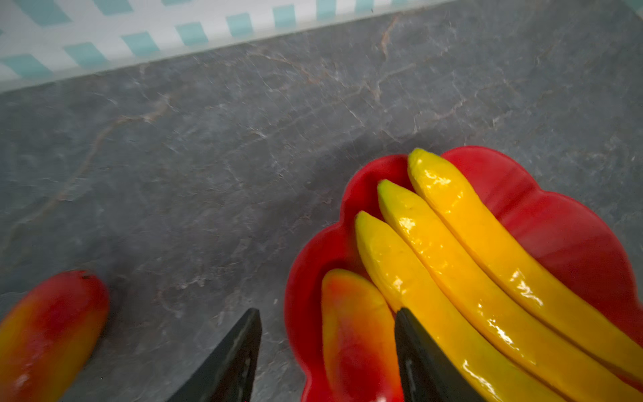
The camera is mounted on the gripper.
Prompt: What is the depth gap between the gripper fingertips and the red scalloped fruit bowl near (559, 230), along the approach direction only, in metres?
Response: ~0.085 metres

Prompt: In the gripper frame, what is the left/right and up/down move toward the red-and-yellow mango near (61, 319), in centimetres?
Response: 15.9 centimetres to the left / 3.7 centimetres down

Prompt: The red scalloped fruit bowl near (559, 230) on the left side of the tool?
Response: nope

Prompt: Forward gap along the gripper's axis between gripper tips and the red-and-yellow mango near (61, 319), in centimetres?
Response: ~3.2 centimetres

